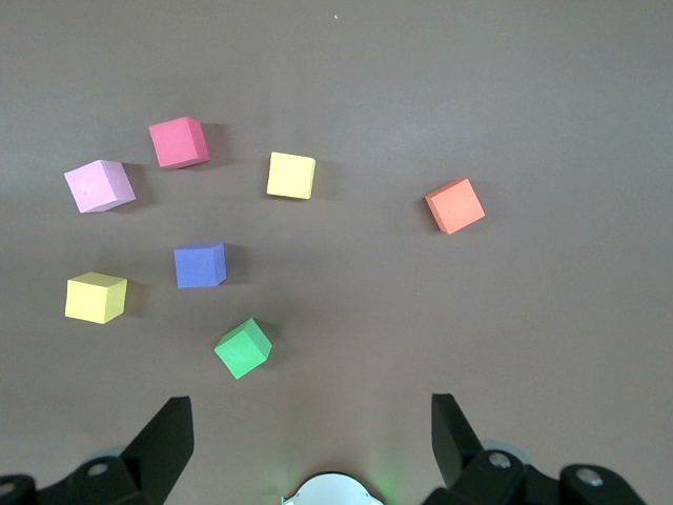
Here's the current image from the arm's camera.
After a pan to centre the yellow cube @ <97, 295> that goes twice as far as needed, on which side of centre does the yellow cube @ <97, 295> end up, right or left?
right

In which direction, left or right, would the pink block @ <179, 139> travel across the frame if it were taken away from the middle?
left

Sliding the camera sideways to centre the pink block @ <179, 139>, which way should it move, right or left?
left

